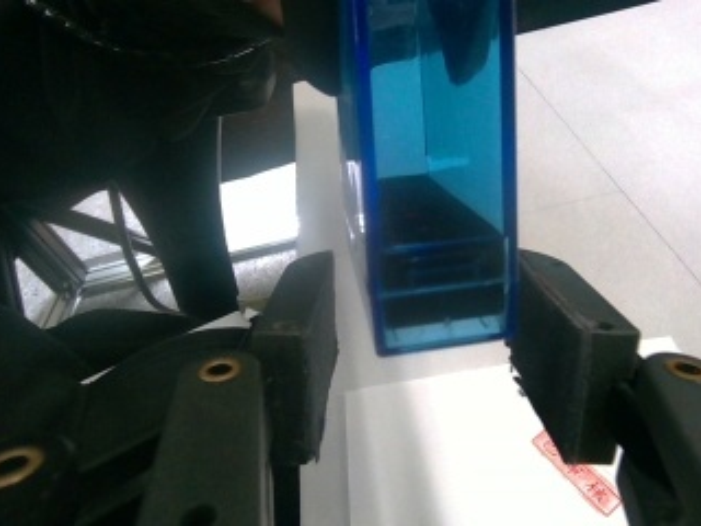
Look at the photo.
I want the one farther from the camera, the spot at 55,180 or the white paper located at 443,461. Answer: spot at 55,180
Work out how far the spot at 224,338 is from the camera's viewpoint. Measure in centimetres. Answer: 28
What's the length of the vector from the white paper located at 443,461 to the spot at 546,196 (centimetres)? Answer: 17
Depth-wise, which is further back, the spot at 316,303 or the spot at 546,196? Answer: spot at 546,196
